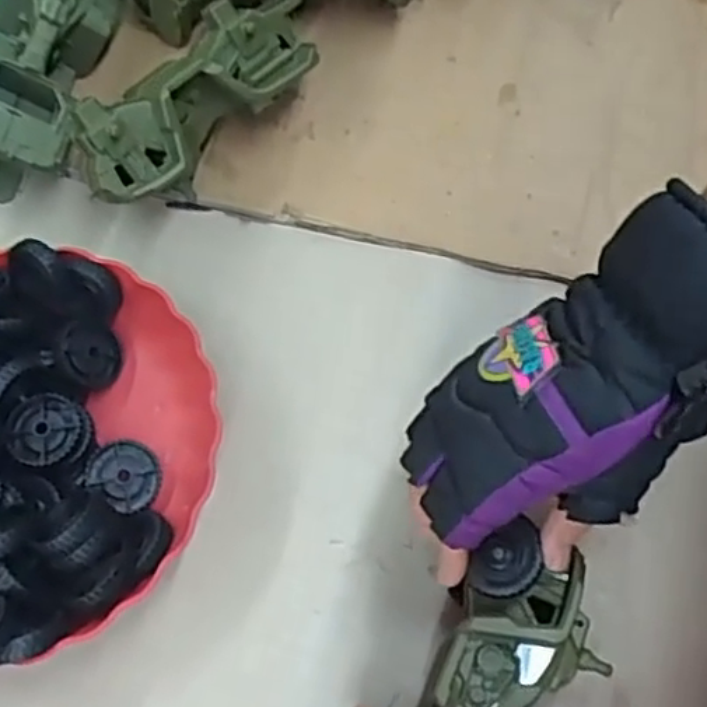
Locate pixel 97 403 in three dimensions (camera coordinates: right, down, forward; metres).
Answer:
(-0.164, 0.032, 0.555)

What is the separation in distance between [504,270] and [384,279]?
0.081 m

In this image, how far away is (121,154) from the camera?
0.547 meters

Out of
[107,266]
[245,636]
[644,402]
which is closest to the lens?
[644,402]

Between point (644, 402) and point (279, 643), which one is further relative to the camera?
point (279, 643)

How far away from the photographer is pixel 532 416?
14.89 inches

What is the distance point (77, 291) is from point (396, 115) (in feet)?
0.848

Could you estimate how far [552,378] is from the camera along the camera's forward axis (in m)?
0.382

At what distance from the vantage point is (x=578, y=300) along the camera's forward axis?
1.311ft

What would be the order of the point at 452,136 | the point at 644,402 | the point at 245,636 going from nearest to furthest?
1. the point at 644,402
2. the point at 245,636
3. the point at 452,136

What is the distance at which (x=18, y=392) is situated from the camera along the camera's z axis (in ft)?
1.706

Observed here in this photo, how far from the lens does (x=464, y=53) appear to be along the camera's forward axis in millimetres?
648

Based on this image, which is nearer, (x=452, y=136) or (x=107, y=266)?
(x=107, y=266)

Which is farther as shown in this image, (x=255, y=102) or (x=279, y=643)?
(x=255, y=102)

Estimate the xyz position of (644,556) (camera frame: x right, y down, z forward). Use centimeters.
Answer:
(17.3, 12.1, 52.3)

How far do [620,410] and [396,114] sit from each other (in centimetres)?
33.9

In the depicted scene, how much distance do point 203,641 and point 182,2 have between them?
1.410 ft

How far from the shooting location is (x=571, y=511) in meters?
0.397

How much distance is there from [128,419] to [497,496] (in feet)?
0.865

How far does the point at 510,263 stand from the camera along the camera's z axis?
582 millimetres

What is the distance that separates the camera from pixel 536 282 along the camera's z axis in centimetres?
58.0

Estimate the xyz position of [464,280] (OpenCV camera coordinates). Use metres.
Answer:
(0.074, -0.049, 0.588)

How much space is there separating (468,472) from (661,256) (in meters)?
0.124
